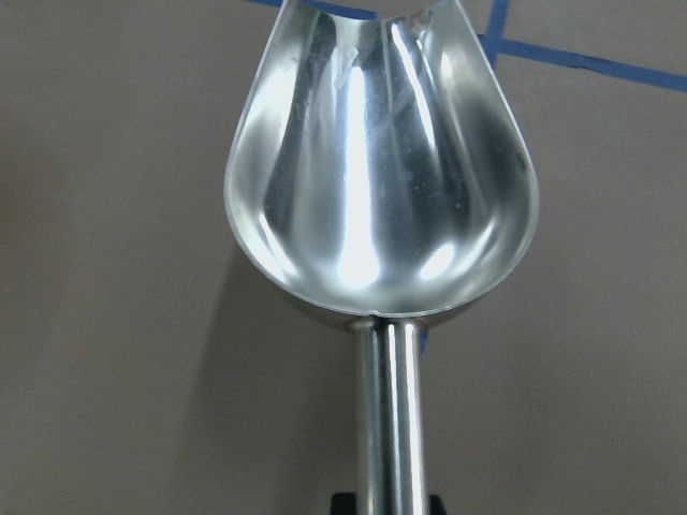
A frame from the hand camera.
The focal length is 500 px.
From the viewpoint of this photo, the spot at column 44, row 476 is 26cm away.
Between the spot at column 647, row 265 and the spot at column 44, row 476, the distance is 34cm.
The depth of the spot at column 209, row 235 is 29cm.
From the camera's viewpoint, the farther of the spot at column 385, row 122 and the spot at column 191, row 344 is the spot at column 191, row 344.
